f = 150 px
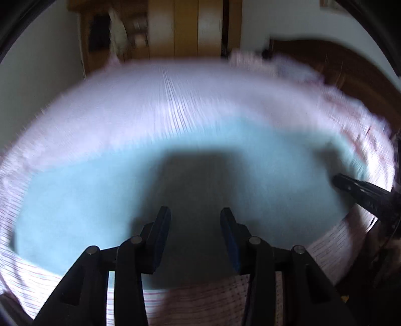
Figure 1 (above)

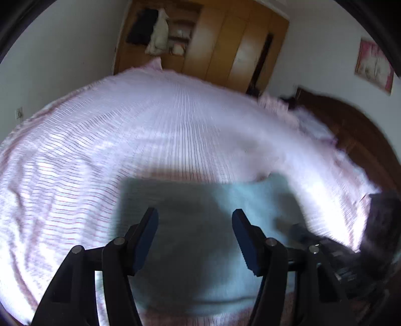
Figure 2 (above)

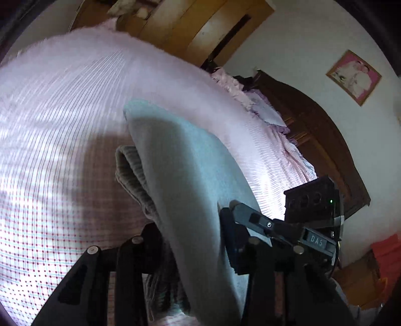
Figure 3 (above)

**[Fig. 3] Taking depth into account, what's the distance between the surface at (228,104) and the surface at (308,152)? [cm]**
Straight line: 98.5 centimeters.

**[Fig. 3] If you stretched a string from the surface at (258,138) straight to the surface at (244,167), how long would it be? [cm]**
roughly 43.4 centimeters

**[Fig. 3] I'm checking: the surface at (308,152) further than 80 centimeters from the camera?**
Yes.

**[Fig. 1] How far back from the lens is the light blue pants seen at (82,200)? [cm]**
Roughly 14.0 centimeters from the viewpoint.

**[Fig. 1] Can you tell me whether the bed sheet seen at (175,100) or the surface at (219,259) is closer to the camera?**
The nearer one is the surface at (219,259).

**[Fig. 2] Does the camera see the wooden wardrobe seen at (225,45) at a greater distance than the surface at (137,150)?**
Yes.

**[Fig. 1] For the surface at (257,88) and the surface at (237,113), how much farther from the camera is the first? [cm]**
17.5 centimeters farther.

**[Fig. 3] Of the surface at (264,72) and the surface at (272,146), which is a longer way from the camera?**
Farther: the surface at (264,72)

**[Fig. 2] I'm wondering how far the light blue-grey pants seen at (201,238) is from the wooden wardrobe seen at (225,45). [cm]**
It comes to 289.4 centimeters.

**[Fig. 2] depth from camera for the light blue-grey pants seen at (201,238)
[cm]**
Roughly 17.6 centimeters from the viewpoint.

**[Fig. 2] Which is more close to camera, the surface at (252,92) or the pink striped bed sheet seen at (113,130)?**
The pink striped bed sheet seen at (113,130) is closer to the camera.

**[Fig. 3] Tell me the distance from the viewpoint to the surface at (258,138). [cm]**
79.6 centimeters, roughly.

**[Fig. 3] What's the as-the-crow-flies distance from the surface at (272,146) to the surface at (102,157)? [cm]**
approx 96.7 centimeters

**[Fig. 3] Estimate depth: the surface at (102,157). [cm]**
It's roughly 19.8 centimeters from the lens.

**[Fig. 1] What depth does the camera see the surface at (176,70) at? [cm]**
Estimated at 66.3 centimeters.

